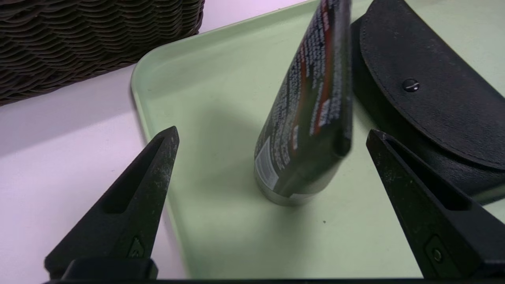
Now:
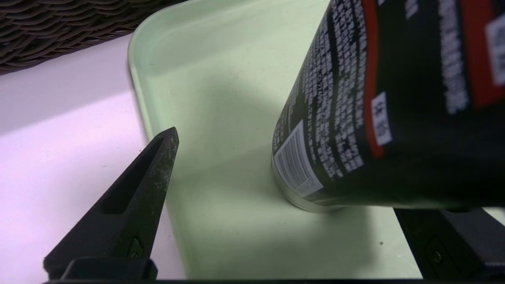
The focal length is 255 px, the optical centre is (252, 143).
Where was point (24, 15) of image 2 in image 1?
[53, 55]
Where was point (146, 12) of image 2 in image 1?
[145, 49]
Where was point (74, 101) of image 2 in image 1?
[86, 120]
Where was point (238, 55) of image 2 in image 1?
[218, 82]
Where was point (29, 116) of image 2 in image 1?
[48, 133]
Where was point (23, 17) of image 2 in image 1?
[52, 57]
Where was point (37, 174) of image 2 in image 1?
[57, 178]
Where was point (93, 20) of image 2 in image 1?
[103, 56]
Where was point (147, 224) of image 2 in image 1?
on the gripper
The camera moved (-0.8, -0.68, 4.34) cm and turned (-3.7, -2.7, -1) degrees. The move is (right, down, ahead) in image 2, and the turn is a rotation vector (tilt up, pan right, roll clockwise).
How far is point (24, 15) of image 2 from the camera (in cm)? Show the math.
Same point in image 1: (53, 55)
Lens distortion: small
With the camera's turn undone = (53, 55) rotated by (3.7, 2.7, 1) degrees = (69, 36)
Shift in x = 69 - 24 = 45 px
Pixels from centre = 69 - 252 = -183 px
Depth = (focal length * move right - pixels from centre * move ahead) / shift = (255 * (-0.8) - (-183) * 4.34) / 45 = (-204 - (-794.22)) / 45 = 590.22 / 45 = 13.1 cm
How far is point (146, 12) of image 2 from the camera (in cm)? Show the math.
Same point in image 1: (145, 49)
Lens distortion: small
With the camera's turn undone = (145, 49) rotated by (3.7, 2.7, 1) degrees = (158, 30)
Shift in y = 30 - 12 = 18 px
Pixels from centre = 30 - 143 = -113 px
Depth = (focal length * move down - pixels from centre * move ahead) / shift = (255 * (-0.68) - (-113) * 4.34) / 18 = (-173.4 - (-490.42)) / 18 = 317.02 / 18 = 17.6 cm
